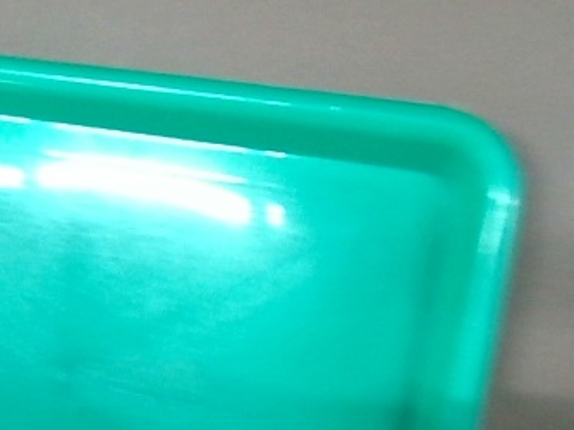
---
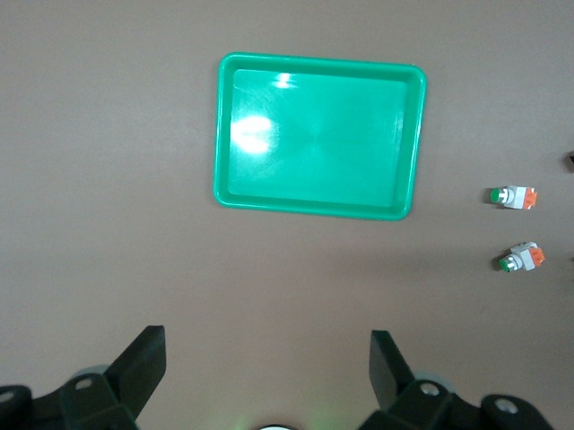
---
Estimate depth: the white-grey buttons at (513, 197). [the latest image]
Roughly 0.572 m.
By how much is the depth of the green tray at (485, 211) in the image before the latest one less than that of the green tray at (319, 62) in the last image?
0.332 m.
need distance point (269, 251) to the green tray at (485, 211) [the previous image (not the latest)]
Roughly 0.083 m.
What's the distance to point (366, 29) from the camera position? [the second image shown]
Roughly 0.567 m.
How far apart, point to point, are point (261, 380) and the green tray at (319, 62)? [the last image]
Roughly 0.584 m.
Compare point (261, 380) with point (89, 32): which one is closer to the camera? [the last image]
Point (89, 32).
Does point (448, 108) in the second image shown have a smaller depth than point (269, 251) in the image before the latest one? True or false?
False.
